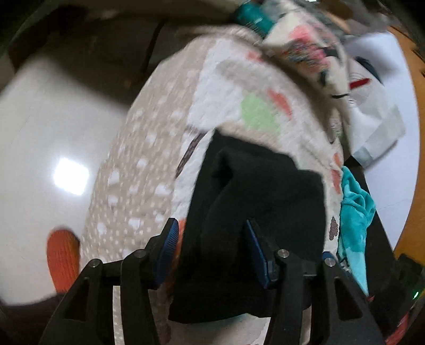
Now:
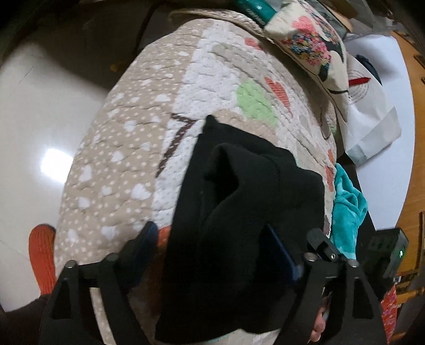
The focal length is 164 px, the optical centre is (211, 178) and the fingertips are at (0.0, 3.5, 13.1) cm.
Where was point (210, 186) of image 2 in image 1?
[216, 185]
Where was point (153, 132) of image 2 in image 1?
[171, 143]
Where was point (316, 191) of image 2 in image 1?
[313, 190]
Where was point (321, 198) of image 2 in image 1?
[319, 197]
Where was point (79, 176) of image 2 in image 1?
[108, 178]
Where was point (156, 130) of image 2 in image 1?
[173, 141]
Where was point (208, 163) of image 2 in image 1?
[214, 166]
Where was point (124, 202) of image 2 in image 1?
[149, 199]
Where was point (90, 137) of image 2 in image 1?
[116, 147]
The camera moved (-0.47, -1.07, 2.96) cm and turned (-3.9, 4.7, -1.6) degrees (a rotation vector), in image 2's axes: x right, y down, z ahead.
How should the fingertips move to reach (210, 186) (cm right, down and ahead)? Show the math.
In image 1: (216, 185)
Lens distortion: too large to triangulate
Depth ≈ 13.8 cm
Right of the camera = (x − centre x) × depth / focal length = (210 − 211) × 13.8 / 164 = -0.1 cm
Down from the camera = (y − centre y) × depth / focal length = (186 − 178) × 13.8 / 164 = 0.7 cm
From the fingertips = (right, down, depth) − fingertips = (-0.1, 0.7, 13.8) − (0.0, 3.5, 13.1) = (-0.1, -2.8, 0.7) cm
Between the fingers? no
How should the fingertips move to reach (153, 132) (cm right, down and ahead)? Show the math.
In image 1: (171, 143)
Lens distortion: small
Without the rotation = (171, 143) rotated by (3.9, -4.7, 1.6) degrees = (157, 129)
Parallax in x = 157 − 153 = 4 px, too small to triangulate
Depth ≈ 13.0 cm
Right of the camera ≈ -5.0 cm
Down from the camera ≈ -3.9 cm
From the fingertips = (right, down, depth) − fingertips = (-5.0, -3.9, 13.0) − (0.0, 3.5, 13.1) = (-5.0, -7.4, -0.1) cm
Between the fingers? no
